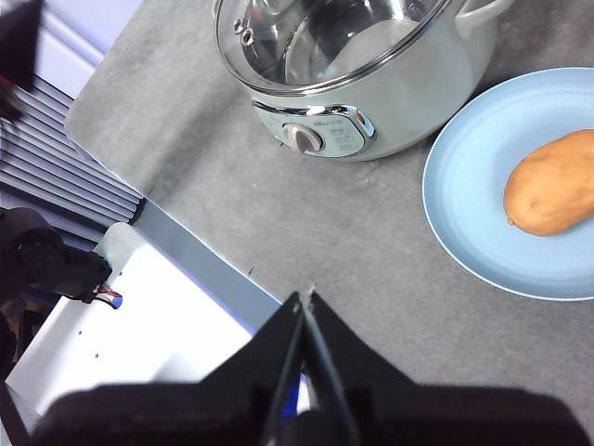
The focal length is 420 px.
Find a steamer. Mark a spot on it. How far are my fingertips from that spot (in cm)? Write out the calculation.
Where the fingertips would meet: pixel (304, 302), depth ≈ 13.4 cm
Steamer: pixel (371, 84), depth ≈ 32.3 cm
Forward = object depth − fingertip depth = 32.3 − 13.4 = 18.9 cm
Right of the fingertips ≈ 5.2 cm
Down from the fingertips ≈ -13.2 cm
Straight-line distance = √(forward² + right² + down²) = √(18.9² + 5.2² + (-13.2)²) = 23.6 cm
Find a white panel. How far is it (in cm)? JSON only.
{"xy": [139, 325], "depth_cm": 52.3}
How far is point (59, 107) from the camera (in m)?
1.350
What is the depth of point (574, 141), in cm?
30.5
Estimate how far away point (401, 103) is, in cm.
34.7
